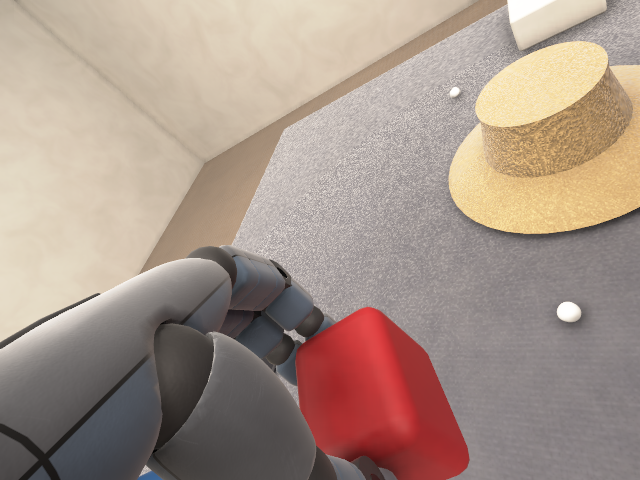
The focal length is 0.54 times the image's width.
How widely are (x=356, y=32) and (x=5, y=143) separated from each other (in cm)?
333.4

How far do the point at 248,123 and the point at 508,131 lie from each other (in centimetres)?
401.8

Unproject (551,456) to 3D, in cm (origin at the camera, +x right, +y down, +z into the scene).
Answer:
(22.0, 20.6, 33.7)

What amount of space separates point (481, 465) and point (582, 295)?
0.707ft

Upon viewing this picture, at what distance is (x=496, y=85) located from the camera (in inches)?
20.03

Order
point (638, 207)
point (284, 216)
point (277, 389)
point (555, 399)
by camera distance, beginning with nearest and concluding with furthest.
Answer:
1. point (277, 389)
2. point (555, 399)
3. point (638, 207)
4. point (284, 216)

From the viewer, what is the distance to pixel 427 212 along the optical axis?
0.621 meters

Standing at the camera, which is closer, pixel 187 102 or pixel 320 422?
pixel 320 422

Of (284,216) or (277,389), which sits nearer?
(277,389)

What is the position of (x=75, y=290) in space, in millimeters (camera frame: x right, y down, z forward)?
(-2383, 492, 3460)

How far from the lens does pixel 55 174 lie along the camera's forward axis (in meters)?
3.524

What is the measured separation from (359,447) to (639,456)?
0.344 m

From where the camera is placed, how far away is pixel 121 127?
4.121m

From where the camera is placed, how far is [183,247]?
139.46 inches

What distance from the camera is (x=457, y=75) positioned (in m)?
0.806

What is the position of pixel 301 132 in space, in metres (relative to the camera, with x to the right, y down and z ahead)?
(-0.062, -0.363, 1.198)

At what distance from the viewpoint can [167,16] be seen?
10.836 feet

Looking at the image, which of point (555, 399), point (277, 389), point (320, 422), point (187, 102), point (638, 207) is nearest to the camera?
point (277, 389)

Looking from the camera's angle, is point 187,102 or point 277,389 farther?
point 187,102

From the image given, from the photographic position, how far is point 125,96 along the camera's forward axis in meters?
4.231

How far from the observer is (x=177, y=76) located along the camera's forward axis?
12.558 ft

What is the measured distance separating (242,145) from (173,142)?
1030 millimetres

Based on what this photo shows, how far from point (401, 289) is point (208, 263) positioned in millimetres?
490
